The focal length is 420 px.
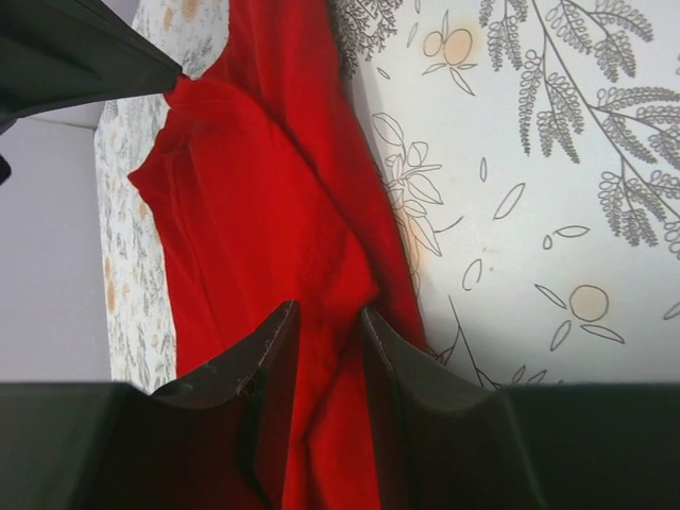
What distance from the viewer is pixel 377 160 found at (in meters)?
0.163

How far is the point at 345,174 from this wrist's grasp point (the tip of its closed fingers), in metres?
0.050

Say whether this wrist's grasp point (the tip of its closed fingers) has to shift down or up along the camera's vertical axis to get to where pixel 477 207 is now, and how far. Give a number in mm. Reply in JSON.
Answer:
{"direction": "up", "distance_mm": 34}

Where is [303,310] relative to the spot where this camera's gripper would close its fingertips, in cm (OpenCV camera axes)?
(-0.9, 0.2, 0.8)

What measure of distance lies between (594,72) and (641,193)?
3.3 centimetres

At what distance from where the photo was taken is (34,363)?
47.5 cm

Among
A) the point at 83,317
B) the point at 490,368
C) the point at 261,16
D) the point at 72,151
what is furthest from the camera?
the point at 72,151

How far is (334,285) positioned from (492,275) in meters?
0.054

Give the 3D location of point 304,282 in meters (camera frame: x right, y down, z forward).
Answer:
(-0.010, 0.009, 0.155)

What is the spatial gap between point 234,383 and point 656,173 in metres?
0.103

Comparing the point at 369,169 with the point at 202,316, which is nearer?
the point at 369,169

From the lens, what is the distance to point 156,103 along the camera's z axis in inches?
14.83

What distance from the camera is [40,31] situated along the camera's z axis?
179mm

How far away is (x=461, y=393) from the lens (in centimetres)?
6.9

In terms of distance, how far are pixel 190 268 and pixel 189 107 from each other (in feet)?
0.384

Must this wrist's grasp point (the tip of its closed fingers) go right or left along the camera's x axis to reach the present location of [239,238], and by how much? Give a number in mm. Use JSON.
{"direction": "left", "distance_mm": 47}

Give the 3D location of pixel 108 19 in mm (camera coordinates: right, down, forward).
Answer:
(-100, -107, 185)

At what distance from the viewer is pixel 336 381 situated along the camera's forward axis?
15.4cm

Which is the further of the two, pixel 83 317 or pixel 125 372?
pixel 83 317

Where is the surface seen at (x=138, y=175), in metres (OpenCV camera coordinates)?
(-0.150, -0.064, 0.322)

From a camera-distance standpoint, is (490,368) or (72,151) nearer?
(490,368)

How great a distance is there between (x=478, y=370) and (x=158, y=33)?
39.9 cm

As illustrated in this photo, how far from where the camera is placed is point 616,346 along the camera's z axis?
3.93 inches

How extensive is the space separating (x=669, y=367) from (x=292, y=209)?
0.121 meters

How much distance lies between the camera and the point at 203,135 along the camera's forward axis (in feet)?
0.790

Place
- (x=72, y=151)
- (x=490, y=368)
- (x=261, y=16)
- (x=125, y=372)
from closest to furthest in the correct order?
(x=490, y=368)
(x=261, y=16)
(x=125, y=372)
(x=72, y=151)

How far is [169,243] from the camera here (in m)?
0.313
